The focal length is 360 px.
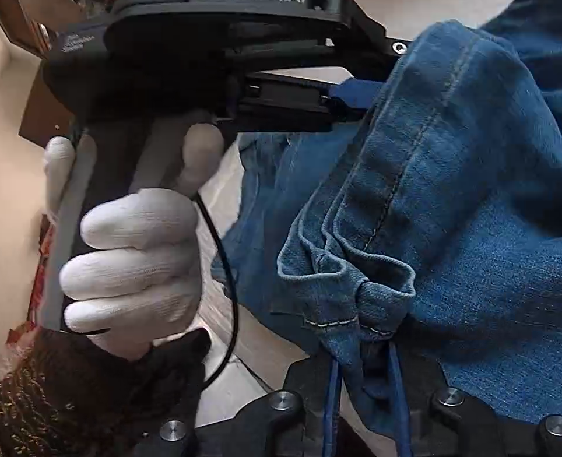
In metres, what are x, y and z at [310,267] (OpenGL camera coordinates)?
(0.009, -0.012, -0.108)

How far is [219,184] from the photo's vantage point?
1.737 feet

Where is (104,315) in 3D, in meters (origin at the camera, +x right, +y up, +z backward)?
(-0.066, -0.030, -0.118)

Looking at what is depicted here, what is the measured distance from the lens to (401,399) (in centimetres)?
7.7

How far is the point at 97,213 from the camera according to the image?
0.370ft

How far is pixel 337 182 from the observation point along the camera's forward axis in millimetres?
113

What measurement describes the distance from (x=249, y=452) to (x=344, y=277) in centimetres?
5.3

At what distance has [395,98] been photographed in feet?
0.319

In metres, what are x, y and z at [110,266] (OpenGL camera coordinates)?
(-0.061, -0.012, -0.116)

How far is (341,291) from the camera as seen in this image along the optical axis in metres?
0.098

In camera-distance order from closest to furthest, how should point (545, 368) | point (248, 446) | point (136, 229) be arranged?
point (248, 446) → point (545, 368) → point (136, 229)

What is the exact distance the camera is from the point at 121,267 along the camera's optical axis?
117 mm

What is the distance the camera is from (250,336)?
0.308 metres

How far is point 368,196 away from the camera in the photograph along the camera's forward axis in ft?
0.338

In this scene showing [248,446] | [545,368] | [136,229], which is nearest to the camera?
[248,446]

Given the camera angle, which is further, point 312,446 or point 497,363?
point 497,363

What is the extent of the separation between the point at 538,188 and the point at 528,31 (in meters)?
0.103

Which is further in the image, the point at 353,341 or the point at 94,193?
the point at 94,193

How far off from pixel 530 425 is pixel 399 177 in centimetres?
7.6

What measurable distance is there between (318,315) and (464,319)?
4.8 cm

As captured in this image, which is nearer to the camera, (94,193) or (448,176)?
(448,176)

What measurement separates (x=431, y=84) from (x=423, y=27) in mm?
213

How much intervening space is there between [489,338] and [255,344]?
22.8 cm
